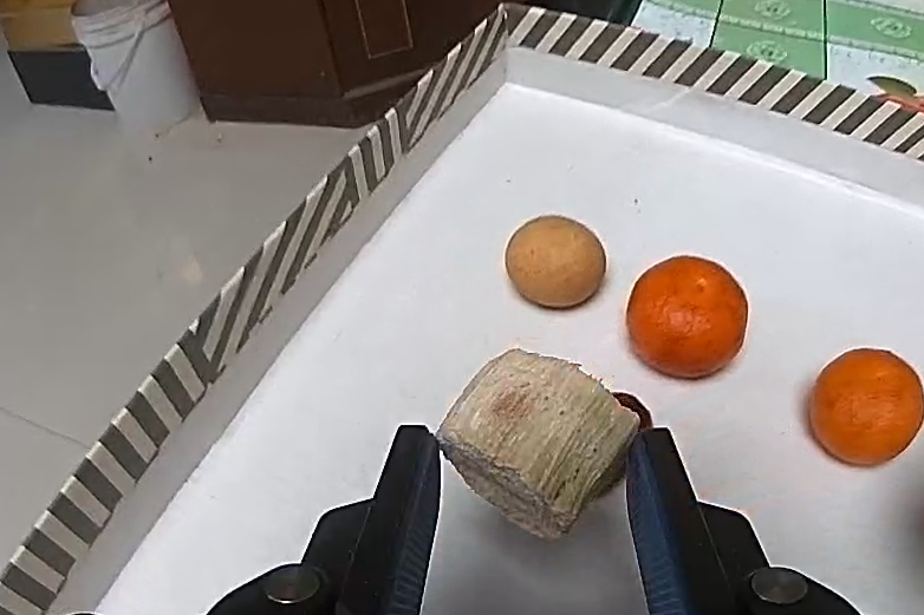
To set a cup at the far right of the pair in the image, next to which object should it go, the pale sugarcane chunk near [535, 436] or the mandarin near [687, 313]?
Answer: the mandarin
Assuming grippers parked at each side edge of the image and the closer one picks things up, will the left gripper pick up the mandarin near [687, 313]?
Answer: no
